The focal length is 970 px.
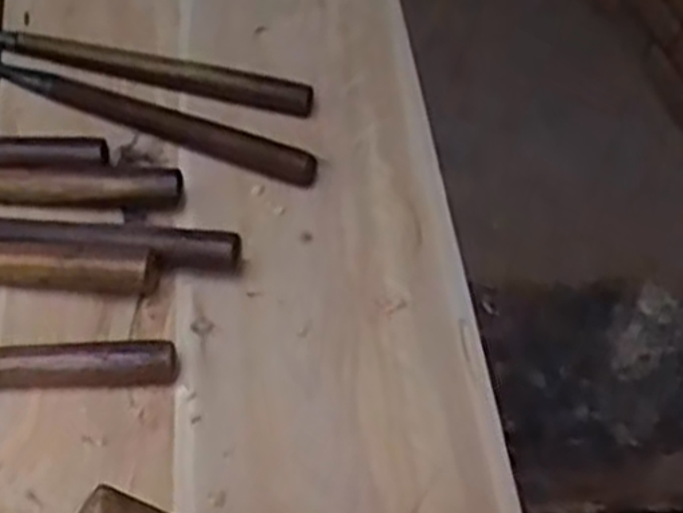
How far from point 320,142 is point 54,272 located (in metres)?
0.17

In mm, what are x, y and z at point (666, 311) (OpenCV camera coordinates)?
(188, 32, 566)

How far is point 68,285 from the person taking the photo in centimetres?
42.9

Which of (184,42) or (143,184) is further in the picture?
(184,42)

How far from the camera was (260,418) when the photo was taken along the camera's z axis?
0.41 m

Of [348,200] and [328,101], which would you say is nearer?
[348,200]

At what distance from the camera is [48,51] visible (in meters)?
0.55

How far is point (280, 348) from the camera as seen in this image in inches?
16.88

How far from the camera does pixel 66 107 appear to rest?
1.699 feet

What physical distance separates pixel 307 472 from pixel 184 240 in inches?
4.68

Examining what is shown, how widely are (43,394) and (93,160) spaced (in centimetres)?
12.5

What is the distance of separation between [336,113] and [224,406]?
20.2 centimetres

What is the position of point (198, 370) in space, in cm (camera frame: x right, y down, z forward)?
(-6.1, 4.9, 41.7)

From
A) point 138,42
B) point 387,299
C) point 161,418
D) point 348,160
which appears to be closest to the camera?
point 161,418

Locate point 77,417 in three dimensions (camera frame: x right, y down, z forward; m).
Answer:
(-0.109, 0.066, 0.398)

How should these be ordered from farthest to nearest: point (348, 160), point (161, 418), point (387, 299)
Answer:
point (348, 160), point (387, 299), point (161, 418)

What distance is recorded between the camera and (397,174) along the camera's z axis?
0.51m

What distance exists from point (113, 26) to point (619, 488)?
0.39 m

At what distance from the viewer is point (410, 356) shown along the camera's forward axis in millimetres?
437

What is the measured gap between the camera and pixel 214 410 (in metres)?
0.41

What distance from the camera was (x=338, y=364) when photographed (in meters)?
0.43

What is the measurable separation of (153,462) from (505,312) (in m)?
0.24
